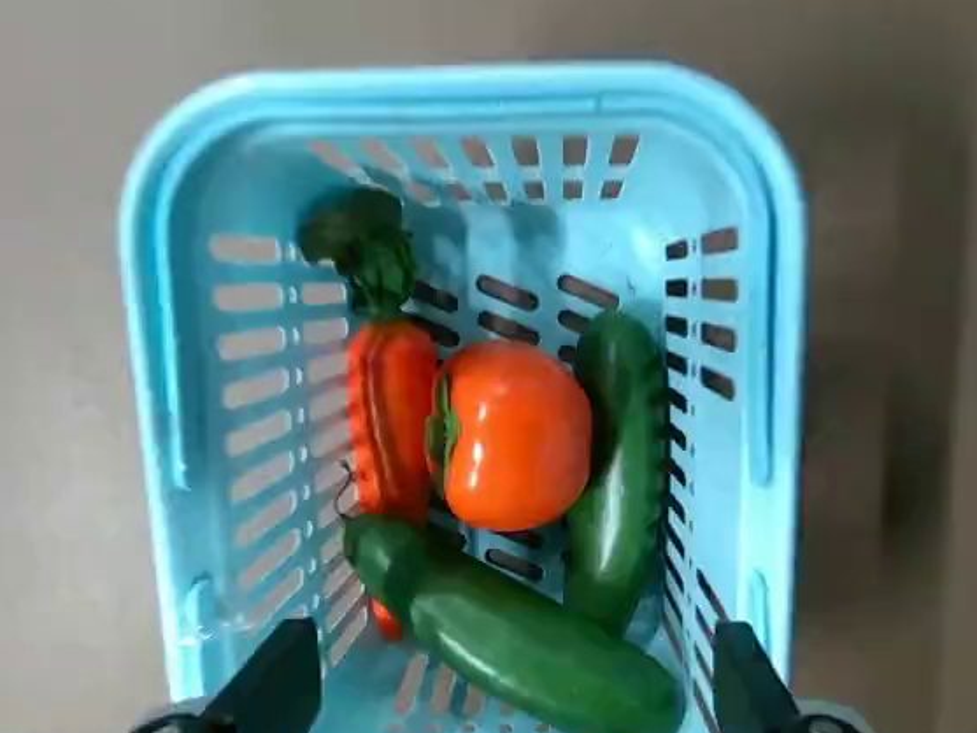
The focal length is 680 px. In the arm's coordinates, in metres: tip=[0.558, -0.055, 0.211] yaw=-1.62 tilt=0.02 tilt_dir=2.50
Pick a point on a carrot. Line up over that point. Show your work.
Carrot: at (390, 423)
Going straight down, the gripper lands at: (541, 484)
Gap right in the image ≈ -0.072 m
Gap up in the image ≈ 0.018 m
Image right, in the arm's axes = (cos(yaw), sin(yaw)) = (cos(-1.62), sin(-1.62)) = (-0.049, -0.999)
Image up, in the arm's axes = (-sin(yaw), cos(yaw)) = (0.999, -0.049)
Move = gap right × image right + gap up × image up = -0.072 × (-0.049, -0.999) + 0.018 × (0.999, -0.049) = (0.022, 0.071) m
Goal = tip + move = (0.558, -0.055) + (0.022, 0.071) = (0.580, 0.016) m
Length of the move = √(0.022² + 0.071²) = 0.074 m
Lined up before moving (within 0.02 m)? 0.074 ≥ 0.02, so no
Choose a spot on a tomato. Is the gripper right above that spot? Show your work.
Tomato: at (511, 437)
Going straight down, the gripper lands at: (541, 484)
Gap right in the image ≈ -0.012 m
Gap up in the image ≈ 0.020 m
Image right, in the arm's axes = (cos(yaw), sin(yaw)) = (cos(-1.62), sin(-1.62)) = (-0.049, -0.999)
Image up, in the arm's axes = (-sin(yaw), cos(yaw)) = (0.999, -0.049)
Move = gap right × image right + gap up × image up = -0.012 × (-0.049, -0.999) + 0.020 × (0.999, -0.049) = (0.021, 0.011) m
Goal = tip + move = (0.558, -0.055) + (0.021, 0.011) = (0.579, -0.044) m
Length of the move = √(0.021² + 0.011²) = 0.024 m
Lined up (within 0.02 m)? 0.024 ≥ 0.02, so no
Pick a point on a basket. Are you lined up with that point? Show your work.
Basket: at (767, 320)
Going straight down, the gripper lands at: (541, 484)
Gap right in the image ≈ 0.069 m
Gap up in the image ≈ 0.068 m
Image right, in the arm's axes = (cos(yaw), sin(yaw)) = (cos(-1.62), sin(-1.62)) = (-0.049, -0.999)
Image up, in the arm's axes = (-sin(yaw), cos(yaw)) = (0.999, -0.049)
Move = gap right × image right + gap up × image up = 0.069 × (-0.049, -0.999) + 0.068 × (0.999, -0.049) = (0.065, -0.072) m
Goal = tip + move = (0.558, -0.055) + (0.065, -0.072) = (0.623, -0.127) m
Length of the move = √(0.065² + (-0.072)²) = 0.097 m
Lined up (within 0.02 m)? 0.097 ≥ 0.02, so no
